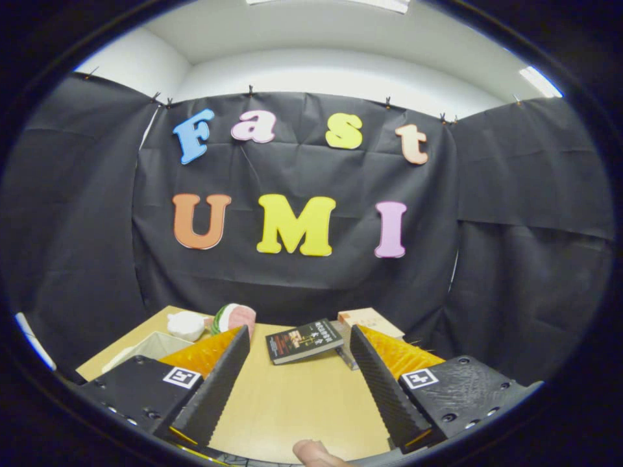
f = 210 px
The point at (431,313) lies at roughly 100 cm from the camera.
The estimated distance from the dark book at (304,341) to the point at (333,133) is 111 cm.
The shoe at (233,319) appears at a camera distance of 67 cm.
The dark book at (304,341) sits 64 cm from the camera.
The depth of the point at (359,153) is 99 cm.
